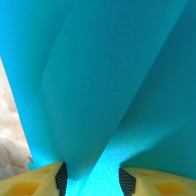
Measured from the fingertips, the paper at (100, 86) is 5.1 cm away.
